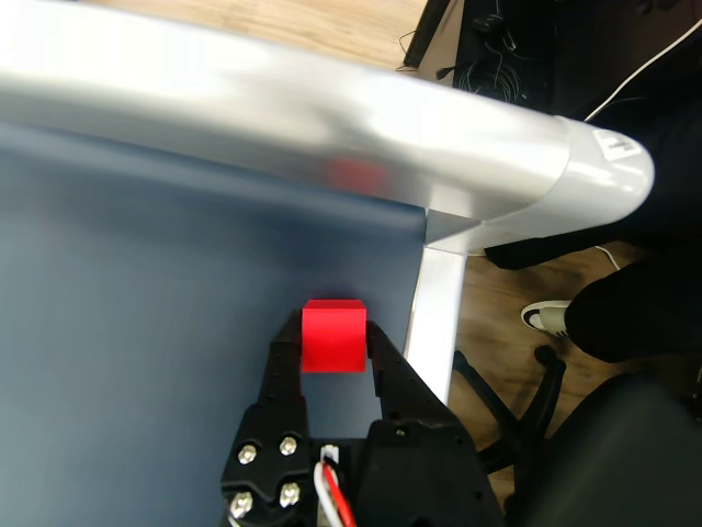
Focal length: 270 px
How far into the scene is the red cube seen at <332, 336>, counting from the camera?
Roughly 14.2 centimetres

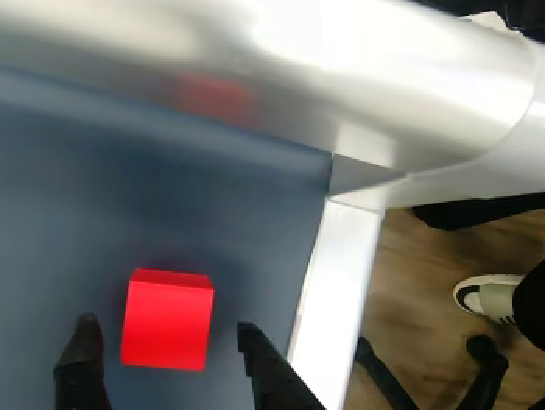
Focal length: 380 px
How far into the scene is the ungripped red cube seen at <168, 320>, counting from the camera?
Roughly 14.2 centimetres

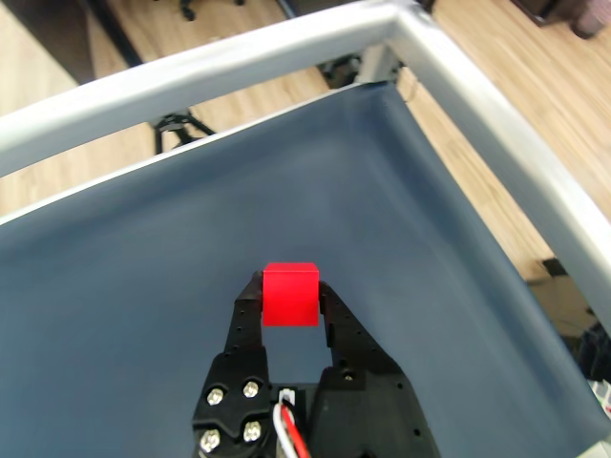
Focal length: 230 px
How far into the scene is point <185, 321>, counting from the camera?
Roughly 22.5 centimetres

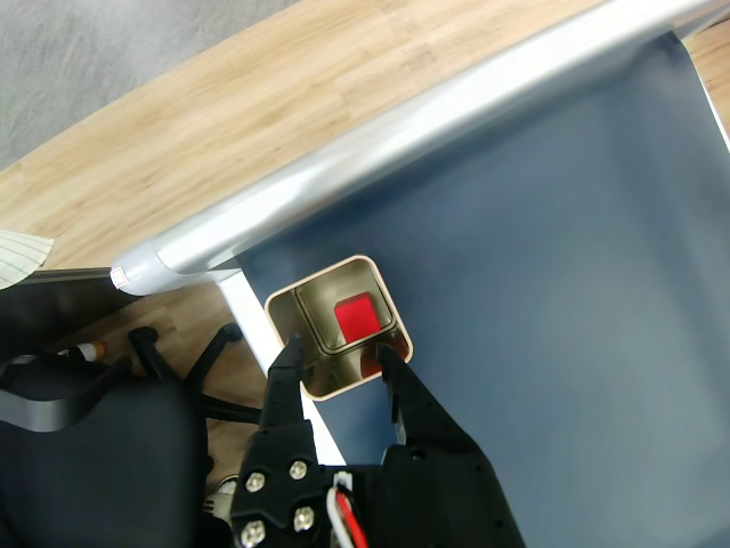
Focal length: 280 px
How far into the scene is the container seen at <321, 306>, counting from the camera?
Roughly 21.8 centimetres

